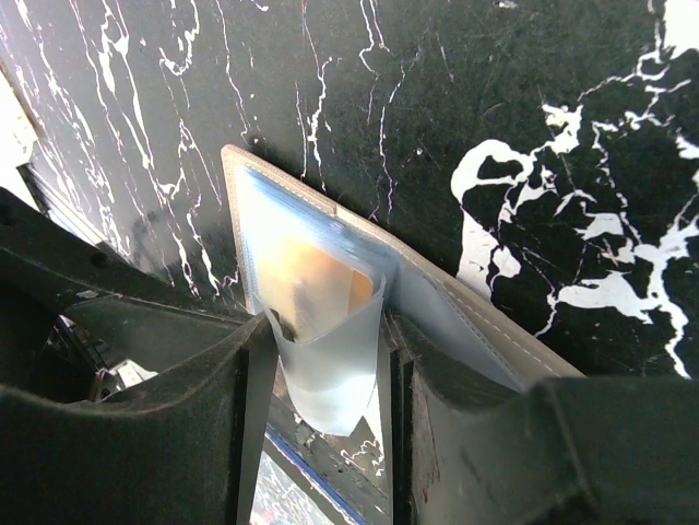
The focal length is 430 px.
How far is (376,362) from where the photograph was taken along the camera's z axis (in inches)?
6.08

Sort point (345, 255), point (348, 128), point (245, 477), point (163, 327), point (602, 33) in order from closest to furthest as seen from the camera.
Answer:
1. point (602, 33)
2. point (245, 477)
3. point (348, 128)
4. point (345, 255)
5. point (163, 327)

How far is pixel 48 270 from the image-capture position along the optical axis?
145 mm

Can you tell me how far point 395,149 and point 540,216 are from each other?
41 mm

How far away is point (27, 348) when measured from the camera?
0.15 metres

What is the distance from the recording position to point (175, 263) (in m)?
0.30

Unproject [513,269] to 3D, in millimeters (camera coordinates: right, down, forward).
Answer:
(41, 1, 108)

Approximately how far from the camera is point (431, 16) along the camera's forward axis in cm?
9.1

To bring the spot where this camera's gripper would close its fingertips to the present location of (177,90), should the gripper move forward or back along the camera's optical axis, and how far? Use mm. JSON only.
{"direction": "forward", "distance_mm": 32}

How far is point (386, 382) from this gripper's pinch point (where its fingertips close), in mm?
33

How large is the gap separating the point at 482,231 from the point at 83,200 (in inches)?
16.64

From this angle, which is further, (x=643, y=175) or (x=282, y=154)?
(x=282, y=154)

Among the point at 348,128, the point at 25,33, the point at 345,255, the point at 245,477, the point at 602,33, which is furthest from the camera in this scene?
the point at 25,33

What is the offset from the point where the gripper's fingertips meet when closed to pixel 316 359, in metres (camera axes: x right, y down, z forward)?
(-0.004, 0.016, 0.002)

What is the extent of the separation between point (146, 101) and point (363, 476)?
0.24 meters

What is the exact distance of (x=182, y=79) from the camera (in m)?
0.17

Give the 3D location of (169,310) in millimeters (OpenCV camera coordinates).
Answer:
(-69, 17, 163)

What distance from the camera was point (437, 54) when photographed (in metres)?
0.09

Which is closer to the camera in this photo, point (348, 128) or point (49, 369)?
point (348, 128)

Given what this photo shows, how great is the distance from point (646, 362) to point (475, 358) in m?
0.04

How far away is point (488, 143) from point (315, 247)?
0.247 feet

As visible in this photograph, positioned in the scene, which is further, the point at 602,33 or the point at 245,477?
the point at 245,477

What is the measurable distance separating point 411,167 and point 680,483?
0.10 m

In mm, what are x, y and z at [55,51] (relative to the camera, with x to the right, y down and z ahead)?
(-183, -133, 263)

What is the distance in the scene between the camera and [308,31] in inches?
4.59

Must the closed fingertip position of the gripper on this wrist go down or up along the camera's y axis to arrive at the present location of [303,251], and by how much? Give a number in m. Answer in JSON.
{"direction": "up", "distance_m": 0.023}

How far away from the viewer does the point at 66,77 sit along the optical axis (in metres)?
0.27
